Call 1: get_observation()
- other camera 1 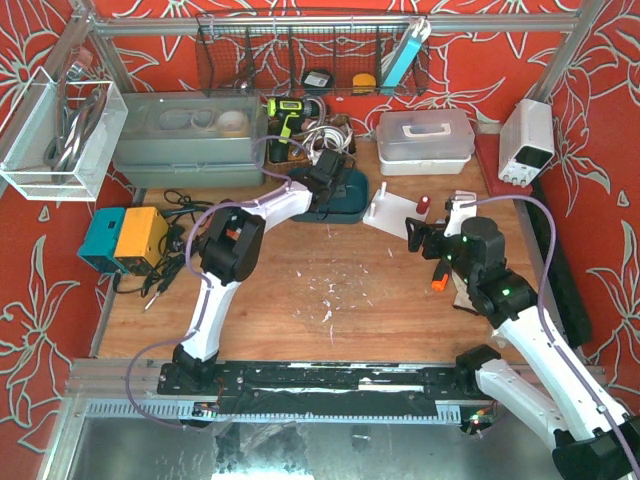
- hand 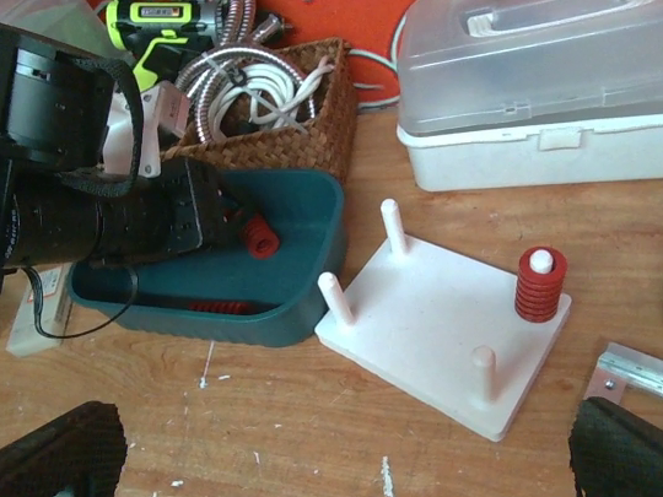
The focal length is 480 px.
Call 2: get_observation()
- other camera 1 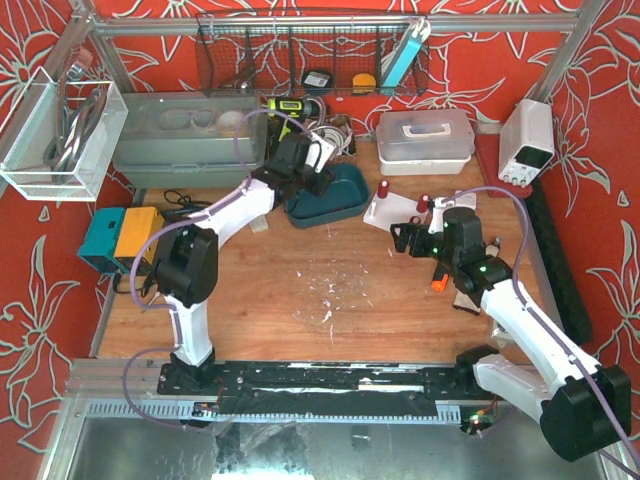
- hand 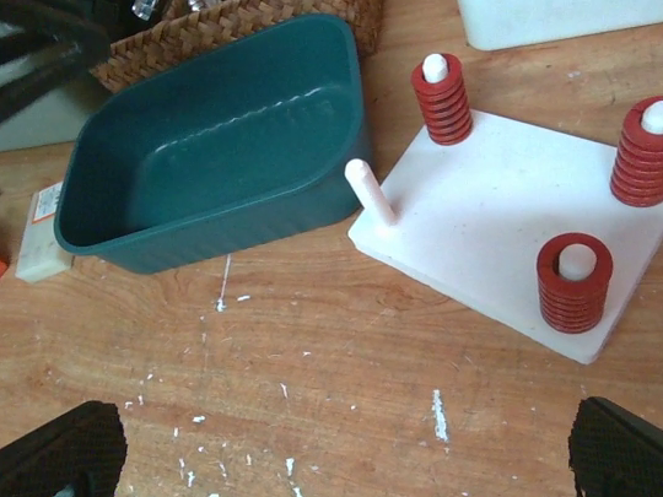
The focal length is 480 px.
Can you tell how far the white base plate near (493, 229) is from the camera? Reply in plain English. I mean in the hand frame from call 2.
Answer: Along the camera's viewing axis, the white base plate near (493, 229) is 27.6 cm out.
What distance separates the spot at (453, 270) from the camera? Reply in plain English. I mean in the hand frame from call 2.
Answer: The spot at (453, 270) is at a depth of 27.4 cm.
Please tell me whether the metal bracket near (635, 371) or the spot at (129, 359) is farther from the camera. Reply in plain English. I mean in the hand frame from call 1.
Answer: Of the metal bracket near (635, 371) and the spot at (129, 359), the one sitting further away is the spot at (129, 359).
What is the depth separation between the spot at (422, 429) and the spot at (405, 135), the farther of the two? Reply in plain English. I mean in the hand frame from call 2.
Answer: The depth of the spot at (405, 135) minus the depth of the spot at (422, 429) comes out to 10.1 cm.
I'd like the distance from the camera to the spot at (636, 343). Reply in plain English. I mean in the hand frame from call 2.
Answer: The distance from the camera to the spot at (636, 343) is 23.3 cm.
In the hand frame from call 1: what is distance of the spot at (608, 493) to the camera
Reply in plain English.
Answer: Measured from the camera, the spot at (608, 493) is 8.1 cm away.
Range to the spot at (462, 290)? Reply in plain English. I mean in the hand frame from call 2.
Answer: In camera coordinates, the spot at (462, 290) has a depth of 26.7 cm.
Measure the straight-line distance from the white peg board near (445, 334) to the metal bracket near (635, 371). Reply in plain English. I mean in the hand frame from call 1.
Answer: The white peg board near (445, 334) and the metal bracket near (635, 371) are 12.4 cm apart.
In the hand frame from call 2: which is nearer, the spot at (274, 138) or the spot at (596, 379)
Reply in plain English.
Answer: Weighing the spot at (274, 138) against the spot at (596, 379) for camera distance, the nearer is the spot at (596, 379).
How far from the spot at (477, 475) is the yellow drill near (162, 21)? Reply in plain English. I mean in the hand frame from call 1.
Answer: The distance of the yellow drill near (162, 21) from the spot at (477, 475) is about 52.9 cm.
